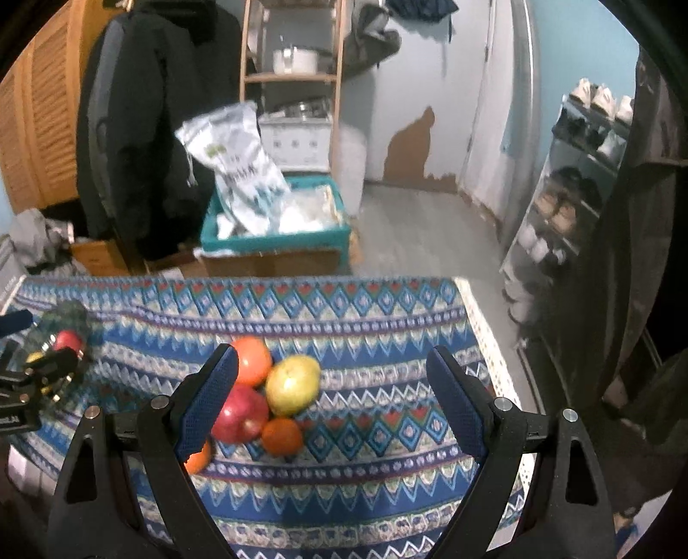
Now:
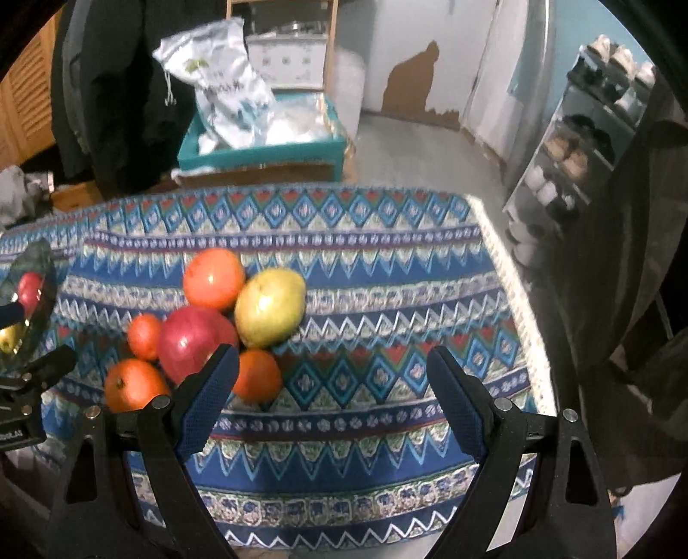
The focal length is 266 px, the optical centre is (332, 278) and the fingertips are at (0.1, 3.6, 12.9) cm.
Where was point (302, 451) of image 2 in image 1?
[318, 492]
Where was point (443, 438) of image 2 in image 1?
[431, 481]
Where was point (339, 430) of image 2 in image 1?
[347, 477]
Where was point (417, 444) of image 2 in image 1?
[410, 487]
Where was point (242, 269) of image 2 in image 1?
[269, 355]
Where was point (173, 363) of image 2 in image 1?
[220, 427]
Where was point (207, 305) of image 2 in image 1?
[243, 383]
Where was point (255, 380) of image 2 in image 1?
[282, 440]
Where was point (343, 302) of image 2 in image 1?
[350, 380]
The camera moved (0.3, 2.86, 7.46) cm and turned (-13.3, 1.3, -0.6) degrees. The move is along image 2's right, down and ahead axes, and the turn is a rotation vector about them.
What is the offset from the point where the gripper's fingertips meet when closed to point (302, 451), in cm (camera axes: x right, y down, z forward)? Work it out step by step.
Match in image 1: (318, 492)
Lens distortion: too large to triangulate
Estimated depth ~ 18.8 cm
Right of the camera ~ -2.5 cm
Down from the camera ~ 14.5 cm
Offset = (right, down, depth) - fingertips = (-2.5, 14.5, 18.8) - (0.1, 3.6, 12.9) = (-2.6, 10.9, 5.9) cm
Between the fingers? no
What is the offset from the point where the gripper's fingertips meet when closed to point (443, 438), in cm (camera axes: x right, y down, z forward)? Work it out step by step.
Match in image 1: (431, 481)
Lens distortion: too large to triangulate
Estimated depth ~ 19.8 cm
Right of the camera ~ 10.3 cm
Down from the camera ~ 14.8 cm
Offset = (right, down, depth) - fingertips = (10.3, 14.8, 19.8) - (0.1, 3.6, 12.9) = (10.2, 11.2, 6.9) cm
Between the fingers? no
